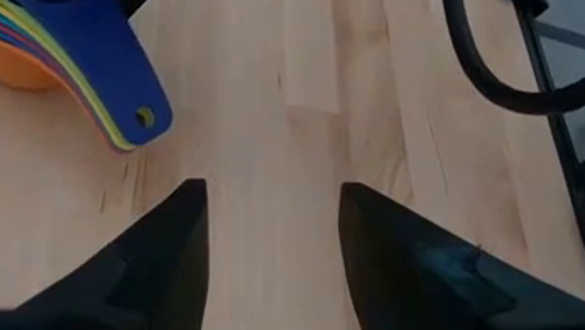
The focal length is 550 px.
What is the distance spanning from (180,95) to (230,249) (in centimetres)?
10.2

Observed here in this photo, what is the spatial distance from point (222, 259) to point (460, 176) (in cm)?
19.7

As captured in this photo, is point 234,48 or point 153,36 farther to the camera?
point 234,48

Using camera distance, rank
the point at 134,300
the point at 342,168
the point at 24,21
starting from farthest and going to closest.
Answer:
the point at 342,168, the point at 24,21, the point at 134,300

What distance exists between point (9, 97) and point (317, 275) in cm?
20.7

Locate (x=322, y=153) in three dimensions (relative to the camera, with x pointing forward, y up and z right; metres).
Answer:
(0.372, 0.009, 0.019)

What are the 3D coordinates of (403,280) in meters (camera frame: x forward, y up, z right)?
(0.082, -0.016, 0.016)

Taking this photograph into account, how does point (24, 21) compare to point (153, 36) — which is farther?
point (153, 36)

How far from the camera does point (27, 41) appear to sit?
0.826ft

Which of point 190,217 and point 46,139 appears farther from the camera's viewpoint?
point 46,139

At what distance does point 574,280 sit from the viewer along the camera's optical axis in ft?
1.390

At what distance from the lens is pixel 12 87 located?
0.298 m

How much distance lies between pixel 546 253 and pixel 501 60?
17.0 cm

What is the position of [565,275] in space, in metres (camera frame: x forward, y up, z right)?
(0.423, -0.078, 0.195)

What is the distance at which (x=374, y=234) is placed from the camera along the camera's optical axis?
0.301 feet

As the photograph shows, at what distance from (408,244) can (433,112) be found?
14.39 inches

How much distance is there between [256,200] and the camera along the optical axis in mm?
338

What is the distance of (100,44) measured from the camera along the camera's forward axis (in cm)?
26.0

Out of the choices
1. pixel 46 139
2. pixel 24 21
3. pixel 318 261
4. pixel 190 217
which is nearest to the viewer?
pixel 190 217

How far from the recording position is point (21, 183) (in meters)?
0.282

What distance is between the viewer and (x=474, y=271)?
75 mm

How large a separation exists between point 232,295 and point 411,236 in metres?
0.239

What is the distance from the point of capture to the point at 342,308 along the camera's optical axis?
13.23 inches
